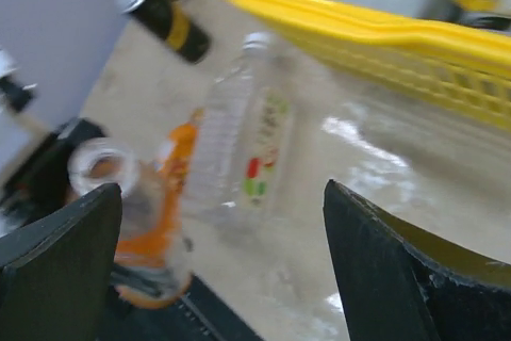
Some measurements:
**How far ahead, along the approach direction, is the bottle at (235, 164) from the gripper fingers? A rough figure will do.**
18 cm

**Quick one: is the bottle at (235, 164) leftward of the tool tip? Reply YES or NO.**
NO

